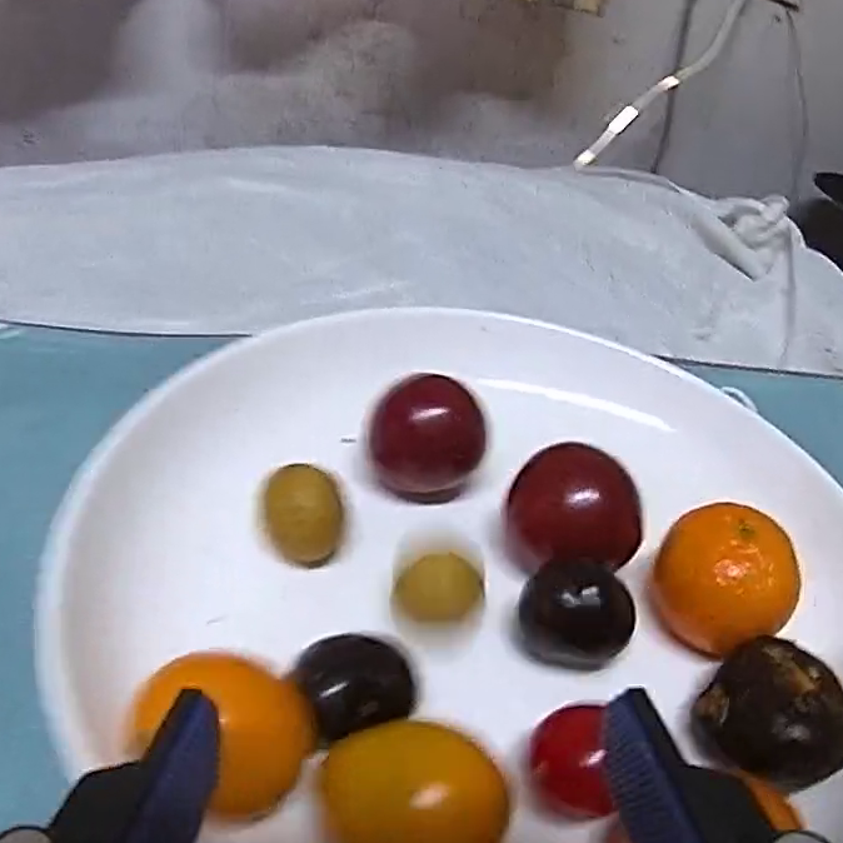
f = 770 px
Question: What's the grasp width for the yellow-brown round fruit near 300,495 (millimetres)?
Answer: To grasp the yellow-brown round fruit near 300,495, the gripper must open about 23 mm.

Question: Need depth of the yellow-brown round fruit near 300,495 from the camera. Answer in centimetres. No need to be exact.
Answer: The estimated depth of the yellow-brown round fruit near 300,495 from the camera is 21 cm.

